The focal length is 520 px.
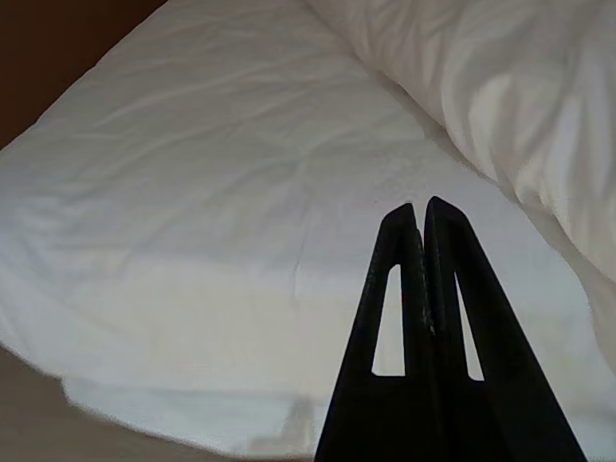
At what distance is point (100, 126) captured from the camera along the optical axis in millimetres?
626

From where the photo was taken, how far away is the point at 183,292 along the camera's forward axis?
1.683 feet

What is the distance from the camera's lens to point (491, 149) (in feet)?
1.51

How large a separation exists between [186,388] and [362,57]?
1.511ft

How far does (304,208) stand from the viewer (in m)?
0.50

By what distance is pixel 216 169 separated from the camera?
0.55m

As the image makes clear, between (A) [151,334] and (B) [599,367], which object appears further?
(A) [151,334]

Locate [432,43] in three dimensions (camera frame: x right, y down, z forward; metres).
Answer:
(0.130, -0.195, 0.530)

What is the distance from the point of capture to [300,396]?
0.58 m

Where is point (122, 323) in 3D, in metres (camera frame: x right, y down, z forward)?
(-0.188, 0.096, 0.563)

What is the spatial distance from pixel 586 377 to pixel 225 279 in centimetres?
34.8

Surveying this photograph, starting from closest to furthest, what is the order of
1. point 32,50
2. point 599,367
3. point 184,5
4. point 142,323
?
point 599,367 → point 142,323 → point 184,5 → point 32,50

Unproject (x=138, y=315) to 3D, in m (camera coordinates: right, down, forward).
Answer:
(-0.168, 0.085, 0.548)

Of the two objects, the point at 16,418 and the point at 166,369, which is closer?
the point at 166,369

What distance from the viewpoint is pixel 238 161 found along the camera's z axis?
0.56m

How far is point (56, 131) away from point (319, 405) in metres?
0.43

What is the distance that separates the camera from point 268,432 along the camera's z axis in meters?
0.60

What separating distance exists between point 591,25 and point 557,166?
169 mm

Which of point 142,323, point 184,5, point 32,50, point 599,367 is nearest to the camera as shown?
point 599,367

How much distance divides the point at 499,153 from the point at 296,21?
0.48 metres

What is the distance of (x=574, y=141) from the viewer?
386 mm

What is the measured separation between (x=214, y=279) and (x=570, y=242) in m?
0.32
